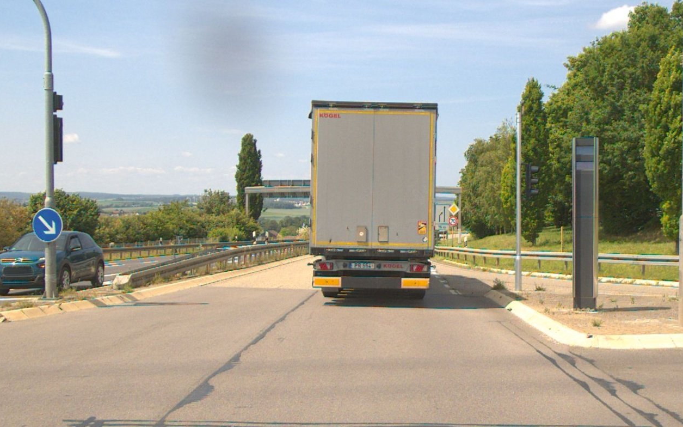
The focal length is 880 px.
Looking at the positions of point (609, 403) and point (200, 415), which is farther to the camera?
point (609, 403)

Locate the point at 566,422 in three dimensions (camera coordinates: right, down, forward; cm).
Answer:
(186, 165, 715)

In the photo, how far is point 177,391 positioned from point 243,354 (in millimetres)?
2493

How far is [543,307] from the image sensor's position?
16.4 metres

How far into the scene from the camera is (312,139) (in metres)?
17.2

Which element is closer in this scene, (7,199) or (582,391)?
(582,391)

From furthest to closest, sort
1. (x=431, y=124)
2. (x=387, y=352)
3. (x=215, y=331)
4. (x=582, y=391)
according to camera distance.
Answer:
(x=431, y=124) > (x=215, y=331) > (x=387, y=352) > (x=582, y=391)

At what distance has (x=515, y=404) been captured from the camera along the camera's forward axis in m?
7.75

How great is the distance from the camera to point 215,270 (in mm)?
27628

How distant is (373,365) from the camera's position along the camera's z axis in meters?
10.0

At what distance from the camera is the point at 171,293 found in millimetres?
20881

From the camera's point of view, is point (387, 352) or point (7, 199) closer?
point (387, 352)

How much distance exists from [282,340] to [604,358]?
4352 mm

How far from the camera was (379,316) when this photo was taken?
1596 centimetres

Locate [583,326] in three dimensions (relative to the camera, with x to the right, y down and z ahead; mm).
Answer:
(3623, 1608, 12941)

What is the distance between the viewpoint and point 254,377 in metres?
9.22

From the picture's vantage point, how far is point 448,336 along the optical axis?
12.9 metres

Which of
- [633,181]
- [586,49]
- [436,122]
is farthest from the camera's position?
[586,49]

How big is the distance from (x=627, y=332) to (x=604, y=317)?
217cm

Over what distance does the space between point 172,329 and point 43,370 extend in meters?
3.88

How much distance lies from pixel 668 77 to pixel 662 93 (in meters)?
0.70

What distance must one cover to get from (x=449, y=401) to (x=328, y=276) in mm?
9875

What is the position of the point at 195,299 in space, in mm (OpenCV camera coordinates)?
(-3160, 1768, 19177)
